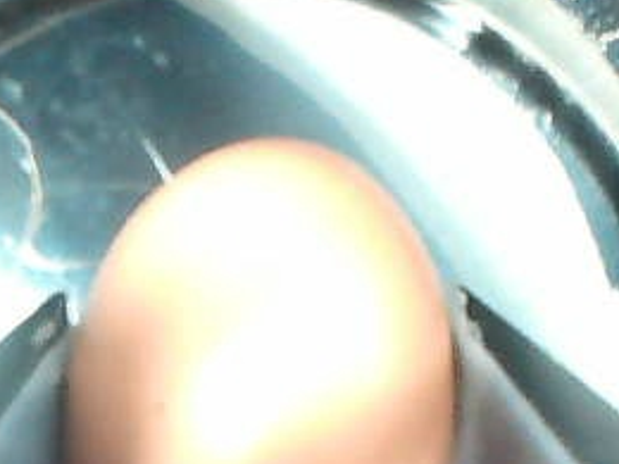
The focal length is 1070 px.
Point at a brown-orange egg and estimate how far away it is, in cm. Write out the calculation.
Pixel: (263, 358)
Edges: (66, 429), (454, 359)
Size in the image = √((454 - 66)² + (429 - 359)²) = 394 px
Physical size ≈ 4.4 cm
Distance = focal length · physical size / size in the image = 1070 · 4.4 / 394 = 11.9 cm
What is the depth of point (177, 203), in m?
0.124
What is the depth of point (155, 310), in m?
0.115
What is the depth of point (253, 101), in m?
0.185
